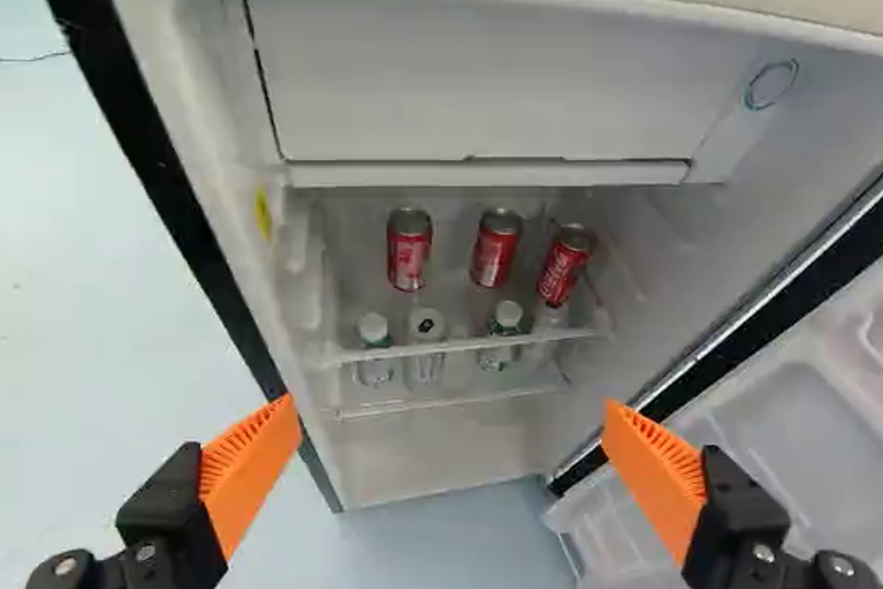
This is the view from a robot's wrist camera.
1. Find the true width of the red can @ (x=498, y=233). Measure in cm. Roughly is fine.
5 centimetres
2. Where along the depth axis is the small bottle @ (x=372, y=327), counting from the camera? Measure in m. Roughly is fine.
0.54 metres
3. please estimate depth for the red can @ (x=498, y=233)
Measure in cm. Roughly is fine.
49 centimetres
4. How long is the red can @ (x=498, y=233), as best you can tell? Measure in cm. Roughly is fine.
11 centimetres
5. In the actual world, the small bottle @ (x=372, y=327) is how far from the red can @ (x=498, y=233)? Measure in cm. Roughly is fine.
21 centimetres
